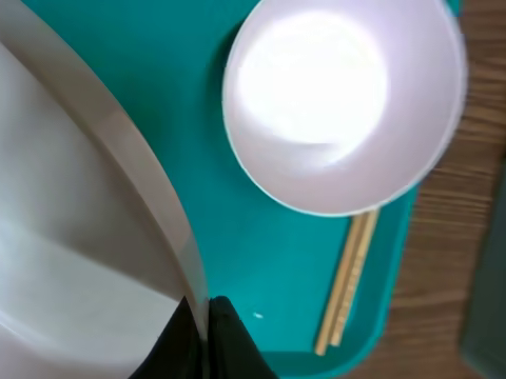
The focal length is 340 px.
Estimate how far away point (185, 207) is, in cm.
22.0
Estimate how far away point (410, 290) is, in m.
0.252
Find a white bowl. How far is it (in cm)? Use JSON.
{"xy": [335, 173], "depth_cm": 21.1}
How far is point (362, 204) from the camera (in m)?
0.180
